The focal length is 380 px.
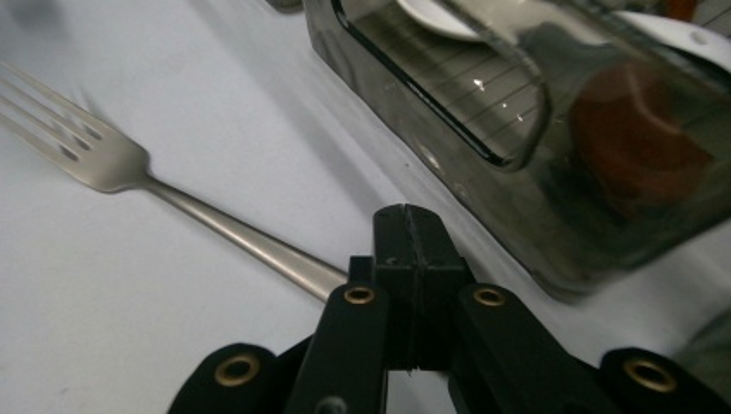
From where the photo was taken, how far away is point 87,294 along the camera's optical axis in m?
0.120

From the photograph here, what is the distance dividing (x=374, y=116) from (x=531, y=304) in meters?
0.087

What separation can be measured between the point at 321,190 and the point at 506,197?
6.2 centimetres

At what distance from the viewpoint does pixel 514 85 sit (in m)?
0.150

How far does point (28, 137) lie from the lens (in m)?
0.155

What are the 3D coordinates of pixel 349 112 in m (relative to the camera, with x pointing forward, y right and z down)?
(0.149, -0.006, -0.037)

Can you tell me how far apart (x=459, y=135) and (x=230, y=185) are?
83mm

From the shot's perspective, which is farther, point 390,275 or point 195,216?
point 195,216

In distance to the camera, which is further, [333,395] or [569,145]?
[569,145]

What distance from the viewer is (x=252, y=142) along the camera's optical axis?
145mm

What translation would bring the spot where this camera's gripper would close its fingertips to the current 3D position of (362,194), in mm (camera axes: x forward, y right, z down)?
(18, -10, -11)

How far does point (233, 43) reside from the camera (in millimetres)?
175

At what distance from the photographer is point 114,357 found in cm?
10.9

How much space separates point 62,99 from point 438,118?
167 millimetres

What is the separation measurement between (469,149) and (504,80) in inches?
2.59

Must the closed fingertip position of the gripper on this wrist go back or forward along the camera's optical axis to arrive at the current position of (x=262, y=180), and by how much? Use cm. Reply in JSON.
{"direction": "forward", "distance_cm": 2.4}

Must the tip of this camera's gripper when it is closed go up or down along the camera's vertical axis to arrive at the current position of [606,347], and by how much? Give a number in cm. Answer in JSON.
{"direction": "down", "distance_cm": 3.2}

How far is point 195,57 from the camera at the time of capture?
0.172 metres

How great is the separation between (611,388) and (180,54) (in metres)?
0.197

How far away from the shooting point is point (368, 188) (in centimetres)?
13.1

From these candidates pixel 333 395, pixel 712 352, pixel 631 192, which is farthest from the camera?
pixel 712 352

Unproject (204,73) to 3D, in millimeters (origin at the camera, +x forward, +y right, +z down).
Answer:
(166, -72, -60)

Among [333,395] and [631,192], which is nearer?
[333,395]

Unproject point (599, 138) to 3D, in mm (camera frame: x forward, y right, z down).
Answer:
(68, 43, -13)

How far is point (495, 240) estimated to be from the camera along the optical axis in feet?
0.390

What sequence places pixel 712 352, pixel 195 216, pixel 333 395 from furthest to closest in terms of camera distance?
pixel 195 216, pixel 712 352, pixel 333 395

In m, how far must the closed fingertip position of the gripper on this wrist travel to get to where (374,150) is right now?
0.038
